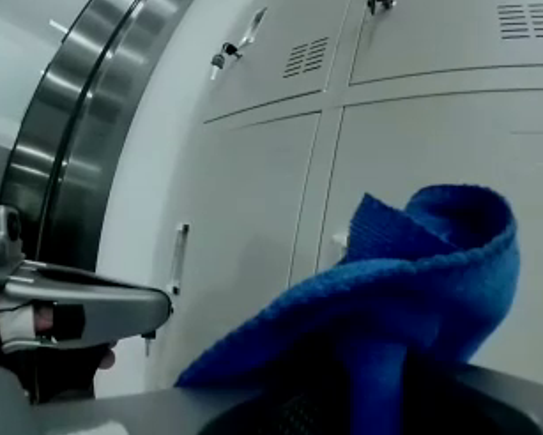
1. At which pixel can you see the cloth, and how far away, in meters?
(x=414, y=280), 0.070 m
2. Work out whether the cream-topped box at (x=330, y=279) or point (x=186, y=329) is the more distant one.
This photo doesn't show any cream-topped box.
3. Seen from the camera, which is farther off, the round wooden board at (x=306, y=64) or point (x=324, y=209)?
The camera can't see the round wooden board from here.
